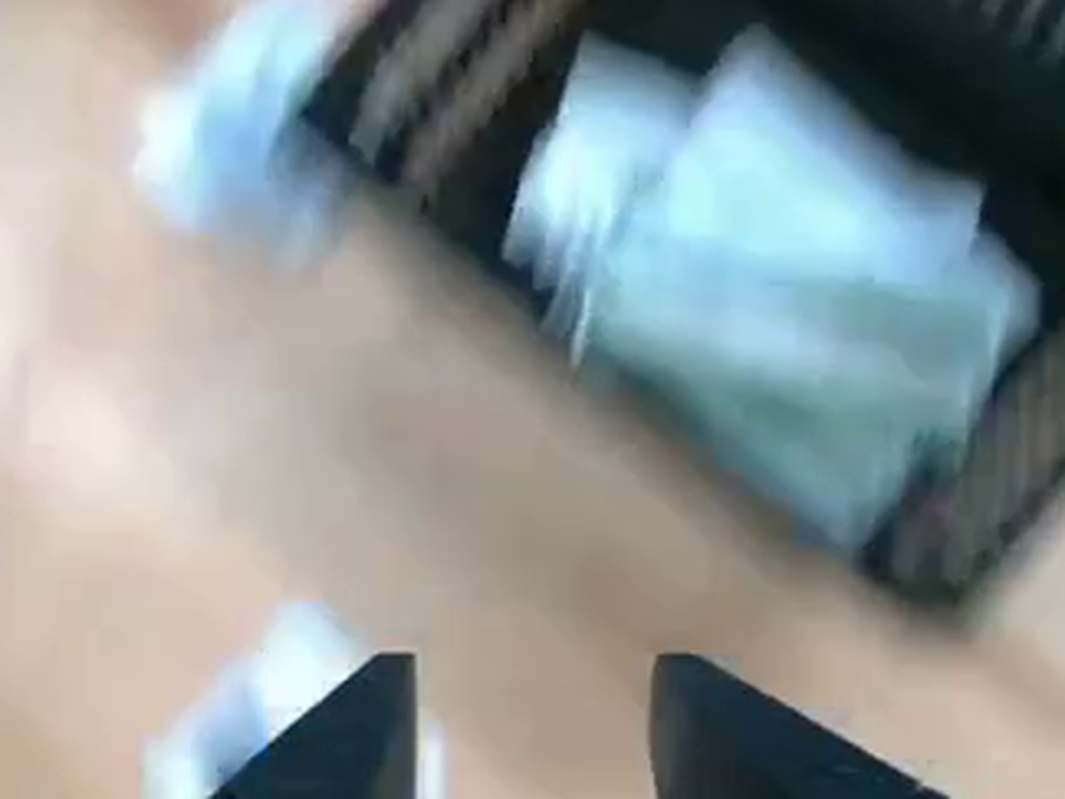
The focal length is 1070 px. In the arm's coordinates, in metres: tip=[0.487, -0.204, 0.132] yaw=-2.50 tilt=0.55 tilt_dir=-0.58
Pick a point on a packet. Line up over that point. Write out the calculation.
Packet: at (258, 708)
Spot straight below the gripper: (615, 683)
Gap right in the image ~ -0.080 m
Gap up in the image ~ -0.005 m
Image right, in the arm's axes = (cos(yaw), sin(yaw)) = (cos(-2.50), sin(-2.50)) = (-0.801, -0.598)
Image up, in the arm's axes = (-sin(yaw), cos(yaw)) = (0.598, -0.801)
Move = gap right * image right + gap up * image up = -0.080 * (-0.801, -0.598) + (-0.005) * (0.598, -0.801) = (0.061, 0.052) m
Target = tip + move = (0.487, -0.204) + (0.061, 0.052) = (0.548, -0.152) m
Distance to move = sqrt(0.061**2 + 0.052**2) = 0.080 m
Lined up already (within 0.02 m)? 0.080 >= 0.02, so no
